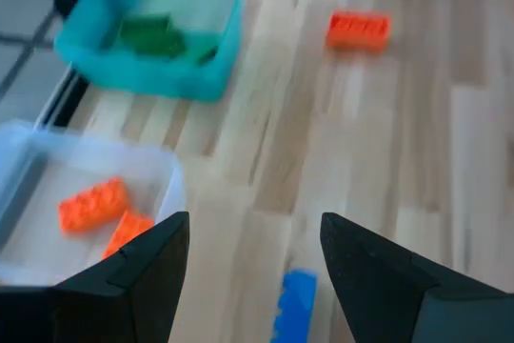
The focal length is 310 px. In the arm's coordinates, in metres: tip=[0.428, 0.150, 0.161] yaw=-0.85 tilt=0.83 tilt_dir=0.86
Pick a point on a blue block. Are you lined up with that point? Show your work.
Blue block: pixel (297, 299)
Where the gripper would land, going straight down: (277, 288)
Offset right in the picture: about 0.015 m
Offset up in the picture: about -0.012 m
Picture right, in the arm's axes = (cos(yaw), sin(yaw)) = (cos(-0.85), sin(-0.85)) = (0.660, -0.751)
Picture up, in the arm's axes = (-sin(yaw), cos(yaw)) = (0.751, 0.660)
Move = offset right * picture right + offset up * picture up = 0.015 * (0.660, -0.751) + (-0.012) * (0.751, 0.660) = (0.001, -0.019) m
New position = tip + move = (0.428, 0.150) + (0.001, -0.019) = (0.429, 0.131) m
Length of the move = sqrt(0.001^2 + (-0.019)^2) = 0.019 m
Lined up (within 0.02 m)? 0.019 < 0.02, so yes
